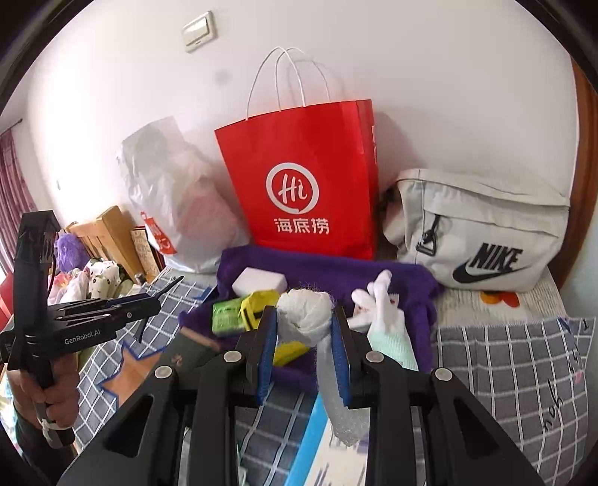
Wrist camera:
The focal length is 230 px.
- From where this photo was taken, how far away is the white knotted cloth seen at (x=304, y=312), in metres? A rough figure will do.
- 0.11 m
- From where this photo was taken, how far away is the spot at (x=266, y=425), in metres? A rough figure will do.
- 0.22 m
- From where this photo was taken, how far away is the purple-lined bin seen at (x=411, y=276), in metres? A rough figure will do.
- 0.32 m
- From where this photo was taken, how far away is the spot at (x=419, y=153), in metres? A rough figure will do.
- 0.34 m
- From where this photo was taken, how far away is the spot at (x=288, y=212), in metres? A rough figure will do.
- 0.37 m
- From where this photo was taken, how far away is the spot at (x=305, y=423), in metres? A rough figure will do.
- 0.21 m
